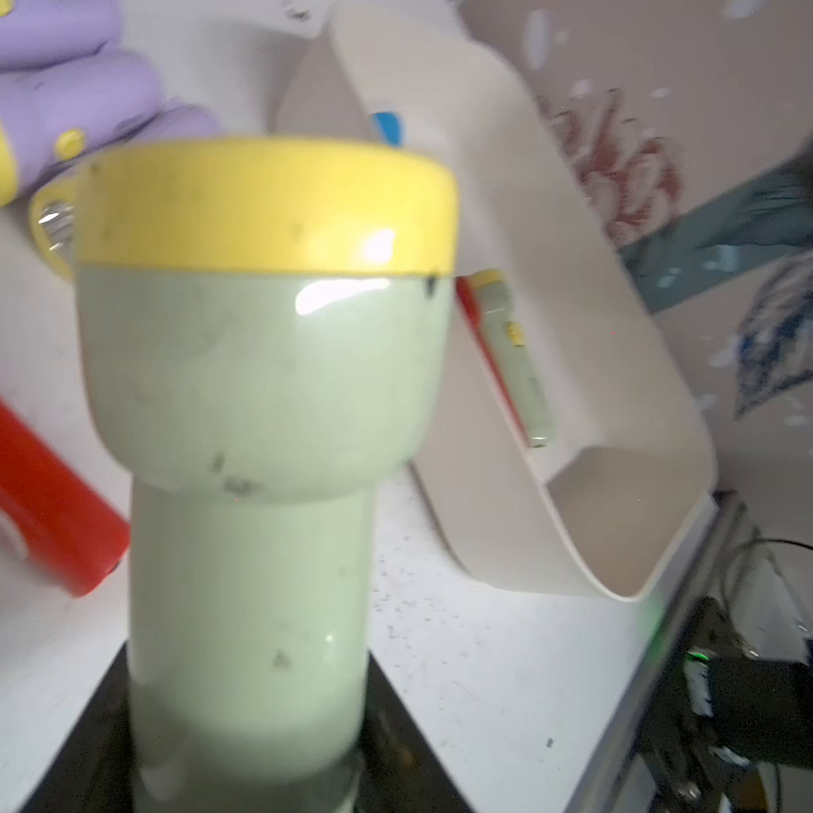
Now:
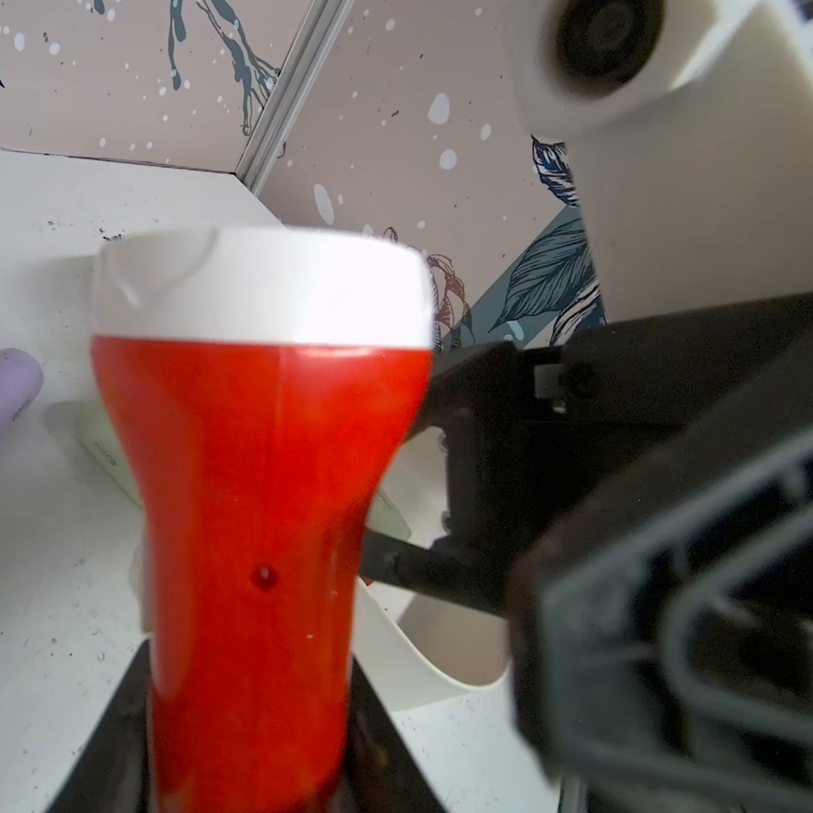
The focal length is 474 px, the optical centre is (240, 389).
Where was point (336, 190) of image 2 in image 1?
[561, 23]
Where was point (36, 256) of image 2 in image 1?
[219, 13]
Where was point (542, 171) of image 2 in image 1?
out of view
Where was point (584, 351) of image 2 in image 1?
moved
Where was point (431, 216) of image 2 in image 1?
[679, 84]
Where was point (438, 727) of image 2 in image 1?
[522, 615]
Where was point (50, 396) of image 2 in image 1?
hidden
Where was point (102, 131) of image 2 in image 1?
out of view
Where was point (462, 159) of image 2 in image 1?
[763, 8]
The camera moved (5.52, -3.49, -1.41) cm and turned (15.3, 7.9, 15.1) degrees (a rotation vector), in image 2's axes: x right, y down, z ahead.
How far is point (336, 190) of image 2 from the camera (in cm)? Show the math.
In image 1: (561, 23)
Lens distortion: small, but non-square pixels can throw off triangulation
Depth ~ 75.8 cm
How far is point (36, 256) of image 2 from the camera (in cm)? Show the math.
In image 1: (219, 13)
Lens distortion: small, but non-square pixels can throw off triangulation
Depth ~ 41.8 cm
